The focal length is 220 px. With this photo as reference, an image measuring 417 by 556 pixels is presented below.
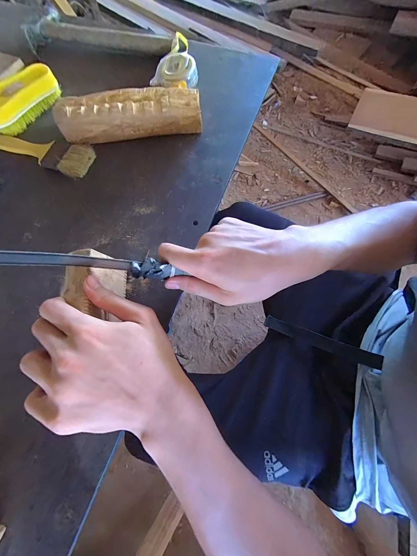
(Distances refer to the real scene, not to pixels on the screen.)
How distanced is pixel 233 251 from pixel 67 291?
0.522 feet

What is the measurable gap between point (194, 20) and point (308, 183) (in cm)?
147.7

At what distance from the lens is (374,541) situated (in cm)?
72.5

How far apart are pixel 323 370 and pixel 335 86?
1.84 metres

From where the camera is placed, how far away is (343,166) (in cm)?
127.1

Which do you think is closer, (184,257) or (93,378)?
(93,378)

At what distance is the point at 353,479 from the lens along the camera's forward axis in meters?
0.33

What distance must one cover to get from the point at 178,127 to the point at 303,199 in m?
1.03

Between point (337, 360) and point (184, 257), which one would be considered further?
point (337, 360)

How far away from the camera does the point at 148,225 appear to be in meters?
0.30

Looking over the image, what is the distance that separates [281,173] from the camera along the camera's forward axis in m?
1.28

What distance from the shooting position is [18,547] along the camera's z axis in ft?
0.63

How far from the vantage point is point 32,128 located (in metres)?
0.35

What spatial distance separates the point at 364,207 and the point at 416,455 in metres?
1.28

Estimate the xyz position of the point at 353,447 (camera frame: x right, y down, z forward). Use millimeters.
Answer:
(220, 256, 339)

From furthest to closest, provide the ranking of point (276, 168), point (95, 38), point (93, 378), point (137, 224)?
point (276, 168) > point (95, 38) > point (137, 224) > point (93, 378)

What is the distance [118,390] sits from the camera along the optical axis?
0.17 m

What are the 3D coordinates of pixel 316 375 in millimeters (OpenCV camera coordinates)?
(193, 174, 400)

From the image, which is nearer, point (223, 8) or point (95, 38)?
point (95, 38)

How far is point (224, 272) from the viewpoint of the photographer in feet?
0.66

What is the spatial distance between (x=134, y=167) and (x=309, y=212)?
1.08 metres

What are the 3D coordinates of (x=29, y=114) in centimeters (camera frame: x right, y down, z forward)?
(-28.0, -25.5, 35.0)

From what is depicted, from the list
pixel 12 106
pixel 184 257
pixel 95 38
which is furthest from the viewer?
pixel 95 38
